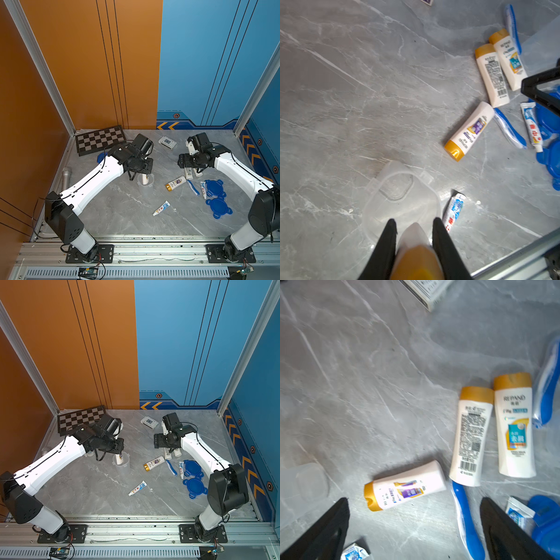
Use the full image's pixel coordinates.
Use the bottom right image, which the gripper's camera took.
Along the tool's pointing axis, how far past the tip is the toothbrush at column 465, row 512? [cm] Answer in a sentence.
For the fingertips to be even with the toothbrush at column 465, row 512, the arm must advance 7.3cm.
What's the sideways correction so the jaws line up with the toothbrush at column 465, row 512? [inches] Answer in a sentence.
The arm's lateral step to align the jaws with the toothbrush at column 465, row 512 is 2.6in right.
